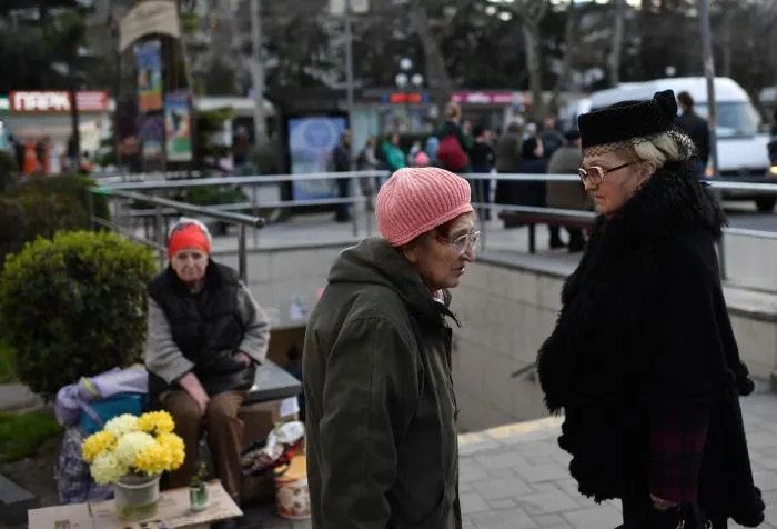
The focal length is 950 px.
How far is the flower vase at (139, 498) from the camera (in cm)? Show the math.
Endpoints: (135, 475), (135, 521)
True span ≈ 21.2 cm
Span in pixels = 521 - 475 = 46 px
Depth = focal length * true span / span in pixels = 950 * 21.2 / 46 = 437.8 cm
